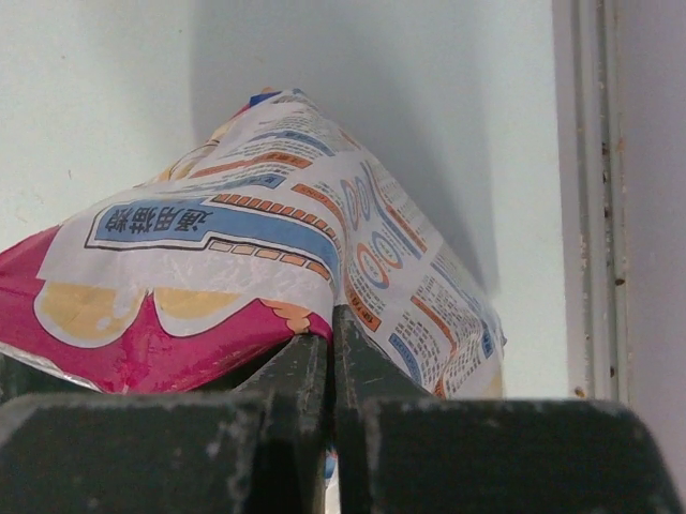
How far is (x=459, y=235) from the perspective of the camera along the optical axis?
1.455 feet

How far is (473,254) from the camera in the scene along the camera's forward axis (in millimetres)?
444

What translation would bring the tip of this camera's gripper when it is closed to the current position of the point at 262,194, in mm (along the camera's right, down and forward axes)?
(-23, -39, 8)

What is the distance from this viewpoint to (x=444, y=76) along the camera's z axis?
0.437 metres

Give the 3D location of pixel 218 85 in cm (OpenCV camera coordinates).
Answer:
(-12.1, -16.6, 44.0)

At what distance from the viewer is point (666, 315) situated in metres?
0.418

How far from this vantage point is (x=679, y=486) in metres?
0.419

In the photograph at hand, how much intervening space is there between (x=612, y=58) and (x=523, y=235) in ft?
0.641

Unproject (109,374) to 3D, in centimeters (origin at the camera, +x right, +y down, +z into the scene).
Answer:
(-6.6, 3.3, 12.8)

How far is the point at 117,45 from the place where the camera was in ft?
1.445

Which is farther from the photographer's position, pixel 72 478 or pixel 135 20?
pixel 135 20

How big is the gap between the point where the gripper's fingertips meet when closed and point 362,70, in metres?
0.349

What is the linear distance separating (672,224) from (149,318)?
0.437 meters

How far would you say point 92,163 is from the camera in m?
0.445

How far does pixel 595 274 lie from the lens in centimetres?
45.5

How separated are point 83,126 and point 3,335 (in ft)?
1.238

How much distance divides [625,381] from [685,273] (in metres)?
0.131

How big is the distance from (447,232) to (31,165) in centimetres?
41.4

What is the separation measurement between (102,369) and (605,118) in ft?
1.616

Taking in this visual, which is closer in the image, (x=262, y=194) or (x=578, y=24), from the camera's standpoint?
(x=262, y=194)

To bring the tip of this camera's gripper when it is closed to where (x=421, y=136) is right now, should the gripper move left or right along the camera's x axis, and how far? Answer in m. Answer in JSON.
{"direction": "right", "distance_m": 0.079}

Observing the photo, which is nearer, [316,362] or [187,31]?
[316,362]

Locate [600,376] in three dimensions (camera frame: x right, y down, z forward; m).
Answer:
(0.254, 0.118, 0.458)

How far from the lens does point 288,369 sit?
91 millimetres

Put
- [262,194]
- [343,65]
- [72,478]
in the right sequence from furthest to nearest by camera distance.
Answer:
1. [343,65]
2. [262,194]
3. [72,478]

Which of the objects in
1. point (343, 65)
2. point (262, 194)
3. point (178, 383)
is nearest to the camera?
point (178, 383)

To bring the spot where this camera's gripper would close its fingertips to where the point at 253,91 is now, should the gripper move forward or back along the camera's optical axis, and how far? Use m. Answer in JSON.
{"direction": "forward", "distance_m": 0.291}
